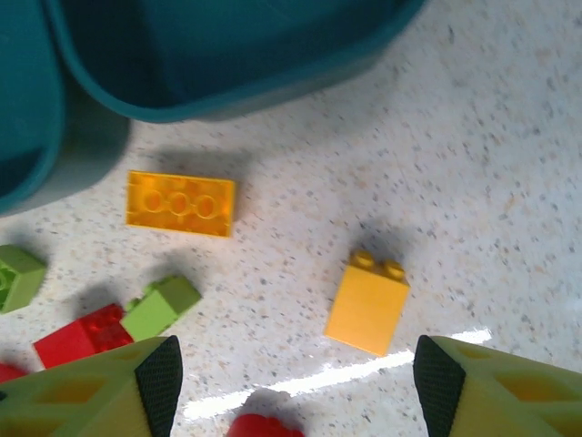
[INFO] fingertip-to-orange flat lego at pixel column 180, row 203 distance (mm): 132
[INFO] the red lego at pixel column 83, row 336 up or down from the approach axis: down
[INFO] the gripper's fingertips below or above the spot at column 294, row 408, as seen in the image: above
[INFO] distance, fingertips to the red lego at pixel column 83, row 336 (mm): 168
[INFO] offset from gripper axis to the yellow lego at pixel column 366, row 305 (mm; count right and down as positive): (34, 40)
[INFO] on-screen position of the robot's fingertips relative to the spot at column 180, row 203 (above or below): below
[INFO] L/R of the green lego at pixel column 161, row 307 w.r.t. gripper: left
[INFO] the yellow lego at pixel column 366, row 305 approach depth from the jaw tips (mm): 69
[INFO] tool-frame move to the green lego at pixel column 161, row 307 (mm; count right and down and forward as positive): (-73, 54, 84)
